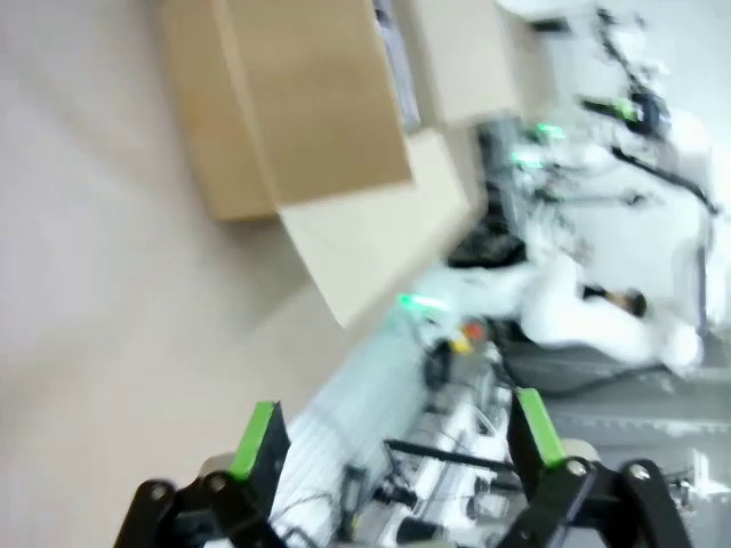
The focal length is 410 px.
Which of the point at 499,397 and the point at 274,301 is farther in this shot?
the point at 499,397

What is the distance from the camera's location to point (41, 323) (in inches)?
10.41

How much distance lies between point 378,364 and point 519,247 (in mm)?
1664

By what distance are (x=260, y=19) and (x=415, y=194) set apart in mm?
301

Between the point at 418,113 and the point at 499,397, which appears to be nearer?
the point at 418,113

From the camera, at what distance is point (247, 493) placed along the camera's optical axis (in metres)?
0.09

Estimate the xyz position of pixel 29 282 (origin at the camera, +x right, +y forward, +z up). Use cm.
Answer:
(-27.0, 25.5, -0.2)

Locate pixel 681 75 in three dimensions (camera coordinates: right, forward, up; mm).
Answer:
(2115, 1943, 1369)

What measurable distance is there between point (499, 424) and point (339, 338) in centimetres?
108.1

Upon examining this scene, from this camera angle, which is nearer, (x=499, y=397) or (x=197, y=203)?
(x=197, y=203)

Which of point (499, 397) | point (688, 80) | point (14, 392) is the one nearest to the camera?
point (14, 392)

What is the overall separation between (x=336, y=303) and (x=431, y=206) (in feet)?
0.74

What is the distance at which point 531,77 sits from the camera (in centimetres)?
184.4

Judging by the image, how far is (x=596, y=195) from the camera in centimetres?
259.3

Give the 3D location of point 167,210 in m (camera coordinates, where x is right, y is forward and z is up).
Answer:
(-0.189, 0.363, 0.067)

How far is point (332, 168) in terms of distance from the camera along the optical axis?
1.099 ft

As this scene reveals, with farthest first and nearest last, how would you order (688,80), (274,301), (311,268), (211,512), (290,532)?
(688,80), (290,532), (274,301), (311,268), (211,512)

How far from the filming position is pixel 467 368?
122.6 centimetres

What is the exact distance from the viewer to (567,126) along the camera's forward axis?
236.4 centimetres

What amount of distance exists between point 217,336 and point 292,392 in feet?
0.46

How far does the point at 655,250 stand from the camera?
102.37 inches

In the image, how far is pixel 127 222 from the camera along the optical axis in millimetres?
328

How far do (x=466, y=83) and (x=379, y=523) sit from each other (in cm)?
92.9
